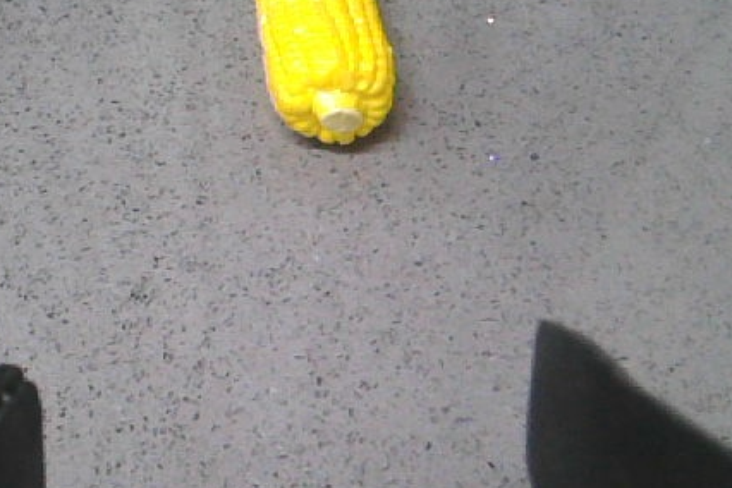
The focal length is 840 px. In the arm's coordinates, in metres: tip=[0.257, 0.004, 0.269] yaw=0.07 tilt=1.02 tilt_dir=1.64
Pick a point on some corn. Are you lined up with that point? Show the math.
Corn: at (323, 40)
Going straight down, the gripper lands: below the image
Gap right in the image ≈ 0.013 m
Gap up in the image ≈ 0.193 m
Image right, in the arm's axes = (cos(yaw), sin(yaw)) = (cos(0.07), sin(0.07)) = (0.998, 0.070)
Image up, in the arm's axes = (-sin(yaw), cos(yaw)) = (-0.070, 0.998)
Move = gap right × image right + gap up × image up = 0.013 × (0.998, 0.070) + 0.193 × (-0.070, 0.998) = (-0.001, 0.194) m
Goal = tip + move = (0.257, 0.004) + (-0.001, 0.194) = (0.256, 0.198) m
Distance to move = √((-0.001)² + 0.194²) = 0.194 m
Lined up (within 0.02 m)? 0.194 ≥ 0.02, so no
